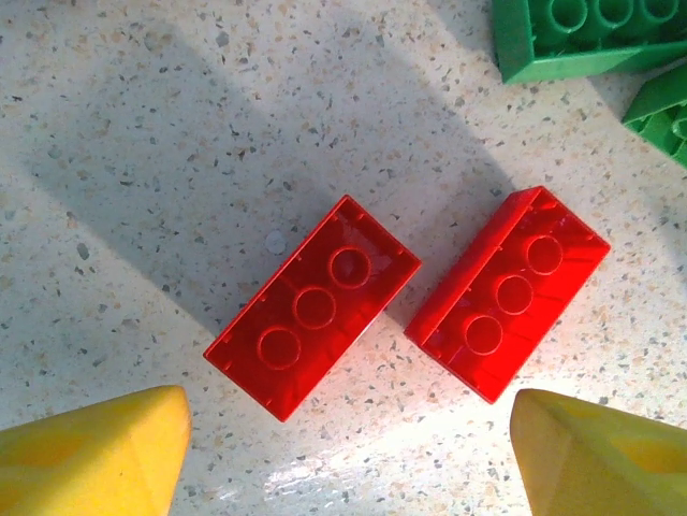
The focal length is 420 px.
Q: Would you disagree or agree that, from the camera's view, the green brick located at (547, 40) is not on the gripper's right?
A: Disagree
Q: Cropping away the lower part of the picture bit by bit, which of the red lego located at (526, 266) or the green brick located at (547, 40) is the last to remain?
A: The green brick
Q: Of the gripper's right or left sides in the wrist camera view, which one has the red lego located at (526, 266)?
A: Right
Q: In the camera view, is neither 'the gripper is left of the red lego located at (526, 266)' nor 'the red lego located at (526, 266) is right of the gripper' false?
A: Yes
